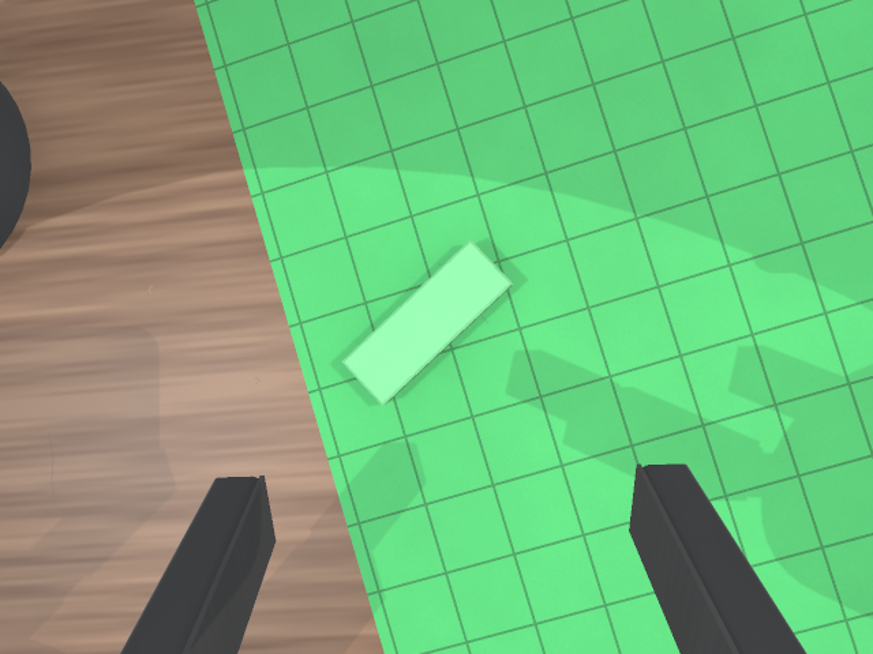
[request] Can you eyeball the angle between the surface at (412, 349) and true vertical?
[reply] roughly 90°
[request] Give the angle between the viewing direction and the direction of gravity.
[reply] roughly 5°
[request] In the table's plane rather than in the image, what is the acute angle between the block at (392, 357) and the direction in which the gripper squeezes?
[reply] roughly 41°
